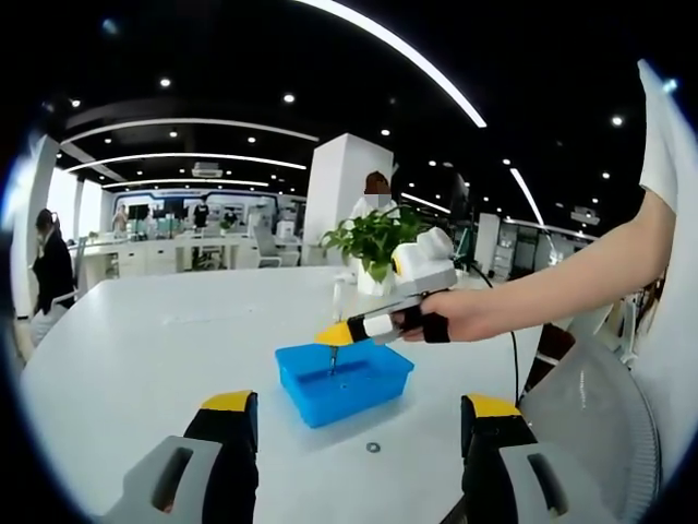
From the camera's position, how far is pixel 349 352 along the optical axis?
372 mm

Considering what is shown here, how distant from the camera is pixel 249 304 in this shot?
61.3 centimetres

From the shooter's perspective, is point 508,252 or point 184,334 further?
point 508,252

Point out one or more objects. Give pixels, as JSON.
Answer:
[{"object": "table", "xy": [131, 349]}]

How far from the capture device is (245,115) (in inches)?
93.98

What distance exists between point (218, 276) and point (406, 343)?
2.708ft

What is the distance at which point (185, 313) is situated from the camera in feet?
1.528

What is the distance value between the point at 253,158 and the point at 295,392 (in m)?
5.344

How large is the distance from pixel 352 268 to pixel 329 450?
0.793 meters

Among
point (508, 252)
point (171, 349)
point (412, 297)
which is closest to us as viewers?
point (412, 297)

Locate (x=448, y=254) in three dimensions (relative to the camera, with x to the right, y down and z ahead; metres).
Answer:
(0.101, -0.034, 0.254)

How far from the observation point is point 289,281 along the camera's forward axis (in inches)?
36.42

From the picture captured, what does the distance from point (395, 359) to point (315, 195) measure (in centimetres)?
361.7

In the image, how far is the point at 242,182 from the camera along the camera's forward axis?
15.440 ft

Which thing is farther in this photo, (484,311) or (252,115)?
(252,115)

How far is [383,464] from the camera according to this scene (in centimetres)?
19.2

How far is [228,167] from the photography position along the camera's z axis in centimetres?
434.2

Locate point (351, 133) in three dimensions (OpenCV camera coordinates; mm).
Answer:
(-152, -2219, 2865)
